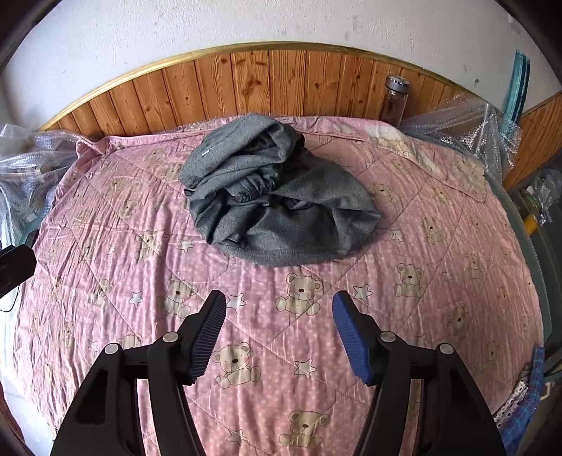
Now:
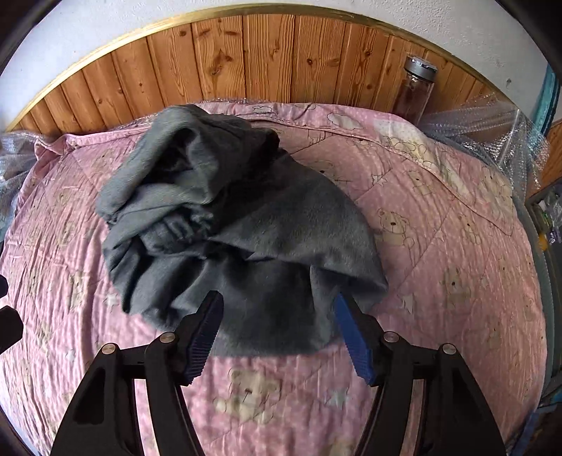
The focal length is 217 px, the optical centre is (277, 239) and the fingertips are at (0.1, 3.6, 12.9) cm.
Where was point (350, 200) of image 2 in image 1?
[352, 176]
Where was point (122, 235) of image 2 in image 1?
[214, 187]
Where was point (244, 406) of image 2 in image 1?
[299, 301]
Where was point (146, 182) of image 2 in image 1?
[234, 155]
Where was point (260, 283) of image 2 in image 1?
[303, 219]
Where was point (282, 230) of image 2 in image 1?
[314, 188]
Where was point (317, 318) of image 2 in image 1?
[339, 238]
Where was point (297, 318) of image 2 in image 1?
[328, 239]
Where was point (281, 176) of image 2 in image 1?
[307, 162]
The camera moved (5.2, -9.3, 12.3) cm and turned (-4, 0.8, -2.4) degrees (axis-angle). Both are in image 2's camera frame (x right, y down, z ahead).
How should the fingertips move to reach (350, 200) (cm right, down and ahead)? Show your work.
Same point in image 1: (352, 176)
Lens distortion: too large to triangulate
Depth by eye: about 24.5 cm
Right of the camera: about 8.7 cm
Down from the camera: about -4.6 cm
Offset = (right, down, depth) - fingertips = (8.7, -4.6, 24.5) - (0.1, 3.6, 12.9) = (8.6, -8.2, 11.6) cm
Is that point where the fingertips would close? no
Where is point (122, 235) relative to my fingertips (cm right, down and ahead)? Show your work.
Same point in image 1: (214, 187)
Lens distortion: too large to triangulate
Depth by eye: about 16.4 cm
Right of the camera: about -14.4 cm
Down from the camera: about -0.4 cm
Offset = (right, down, depth) - fingertips = (-14.4, -0.4, 16.4) - (0.1, 3.6, 12.9) = (-14.5, -4.0, 3.5) cm
Is that point where the fingertips would close? no
